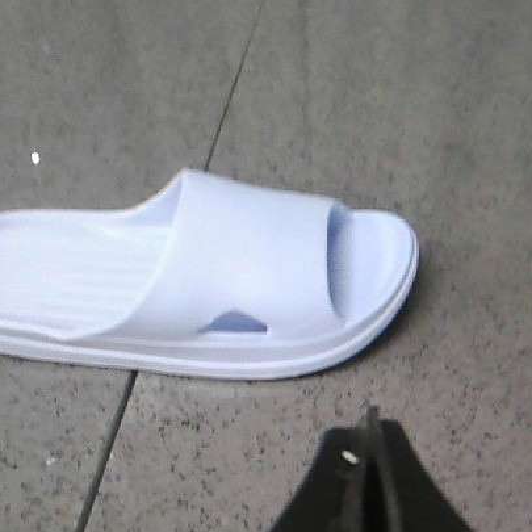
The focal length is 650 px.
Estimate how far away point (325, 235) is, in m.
0.312
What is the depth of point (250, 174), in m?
0.406
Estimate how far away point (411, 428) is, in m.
0.293
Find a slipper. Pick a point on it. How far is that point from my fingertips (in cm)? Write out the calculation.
Where the fingertips would meet: at (368, 476), depth ≈ 11.7 cm
Slipper: at (226, 277), depth ≈ 28.8 cm
Ahead = object depth − fingertip depth = 28.8 − 11.7 = 17.1 cm
Right of the fingertips ≈ -5.9 cm
Down from the fingertips ≈ -4.1 cm
Distance = √(ahead² + right² + down²) = √(17.1² + (-5.9)² + (-4.1)²) = 18.5 cm
